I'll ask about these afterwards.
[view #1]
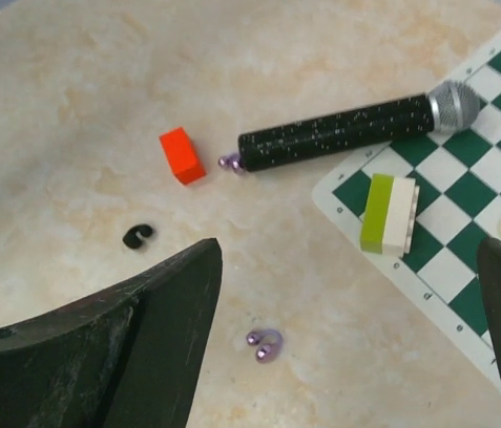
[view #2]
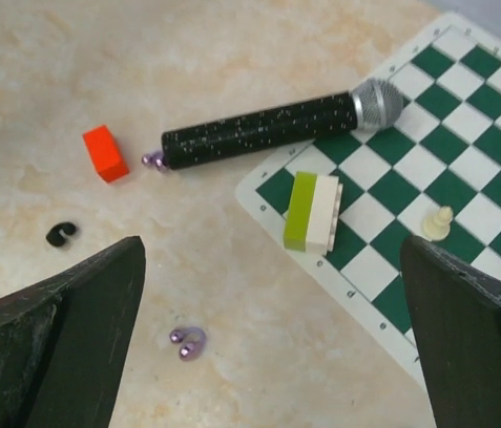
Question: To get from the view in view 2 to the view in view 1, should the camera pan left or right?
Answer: left

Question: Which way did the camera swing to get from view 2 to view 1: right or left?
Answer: left

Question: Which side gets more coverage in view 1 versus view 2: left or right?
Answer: left

